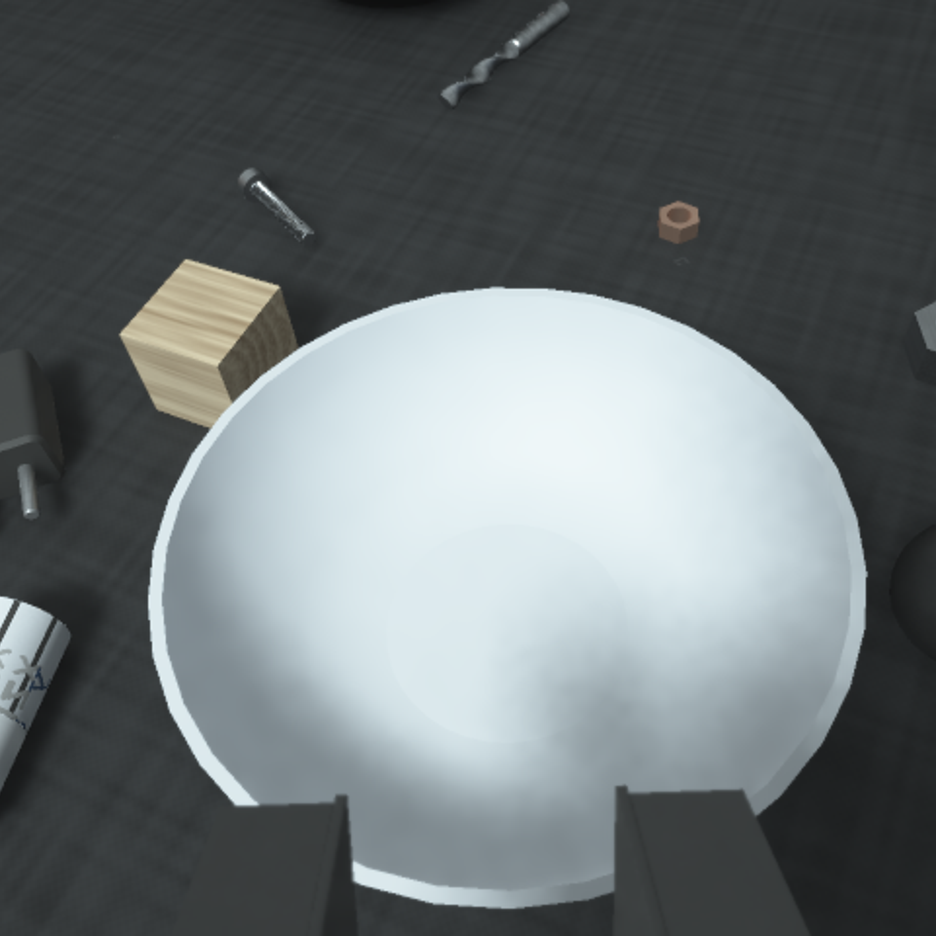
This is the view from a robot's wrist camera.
Operator: Which ways, and how much each, should the gripper shift so its fingertips land on the nut at (677, 223)?
Robot: Right 2.8 inches, then up 2.4 inches, then forward 9.9 inches.
Operator: What's the straight-line gap from fingertip to the bowl at (506, 587)?
Robot: 5.9 inches.
Operator: Looking through the gripper camera, what's the vertical distance between the gripper's aim line and the bolt at (262, 194)?
Robot: Up 2.8 inches.
Operator: Estimate the sideways and vertical offset of the block at (207, 340) from the gripper's line of sight.
Robot: Left 2.9 inches, then up 1.3 inches.
Operator: The bolt at (262, 194) on the left side of the tool? True or false?
Robot: True.
Operator: If we only count the gripper's forward direction, how far is the bolt at (262, 194) from the fingertips?
Robot: 11.0 inches.
Operator: How far in front of the end effector tip, along its axis, is the block at (207, 340)?
Robot: 7.3 inches.
